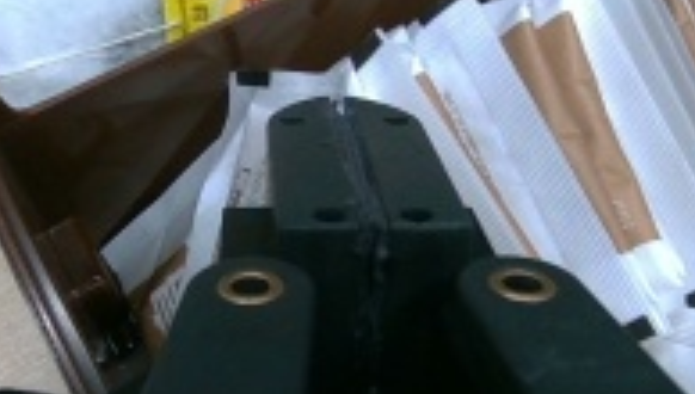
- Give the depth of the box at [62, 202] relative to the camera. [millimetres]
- 131 millimetres.
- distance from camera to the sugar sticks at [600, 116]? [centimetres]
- 13 centimetres.
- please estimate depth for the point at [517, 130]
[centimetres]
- 13 centimetres.
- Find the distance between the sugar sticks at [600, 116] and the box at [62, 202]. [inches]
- 4 inches.
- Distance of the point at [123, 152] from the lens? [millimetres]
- 132 millimetres.
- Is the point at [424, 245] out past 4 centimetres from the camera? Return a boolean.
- True
